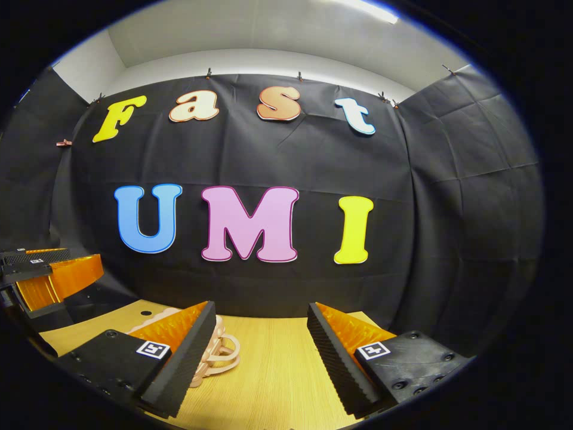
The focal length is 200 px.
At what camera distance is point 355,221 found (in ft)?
2.457

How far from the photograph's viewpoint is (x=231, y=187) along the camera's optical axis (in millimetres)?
664

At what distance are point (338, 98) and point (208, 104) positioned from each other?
663mm

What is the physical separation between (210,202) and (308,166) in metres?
0.405

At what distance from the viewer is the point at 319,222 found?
2.364ft

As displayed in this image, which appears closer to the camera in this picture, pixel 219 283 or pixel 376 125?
pixel 219 283

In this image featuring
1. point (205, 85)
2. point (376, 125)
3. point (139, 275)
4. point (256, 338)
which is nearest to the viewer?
point (256, 338)

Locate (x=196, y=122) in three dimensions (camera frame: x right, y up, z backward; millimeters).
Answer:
(-366, 455, -652)

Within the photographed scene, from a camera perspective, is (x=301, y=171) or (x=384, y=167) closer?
(x=301, y=171)

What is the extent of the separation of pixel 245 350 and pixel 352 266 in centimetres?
55.9

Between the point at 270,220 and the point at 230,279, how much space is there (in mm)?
300

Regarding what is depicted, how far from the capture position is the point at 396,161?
827mm

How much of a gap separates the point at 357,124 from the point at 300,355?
1.117m

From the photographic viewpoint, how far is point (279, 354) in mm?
458

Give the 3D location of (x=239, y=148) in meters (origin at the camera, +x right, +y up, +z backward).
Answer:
(-0.175, 0.297, -0.680)

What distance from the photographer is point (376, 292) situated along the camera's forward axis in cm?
76.4

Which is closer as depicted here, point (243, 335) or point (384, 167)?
point (243, 335)

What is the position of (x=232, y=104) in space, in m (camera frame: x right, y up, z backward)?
(-0.220, 0.570, -0.691)

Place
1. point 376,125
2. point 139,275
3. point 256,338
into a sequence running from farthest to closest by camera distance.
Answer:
point 376,125 → point 139,275 → point 256,338

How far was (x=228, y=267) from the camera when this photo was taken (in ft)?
2.165

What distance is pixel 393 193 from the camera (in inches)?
31.64

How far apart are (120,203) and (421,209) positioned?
1413 millimetres

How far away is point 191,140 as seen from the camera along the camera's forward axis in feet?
2.112
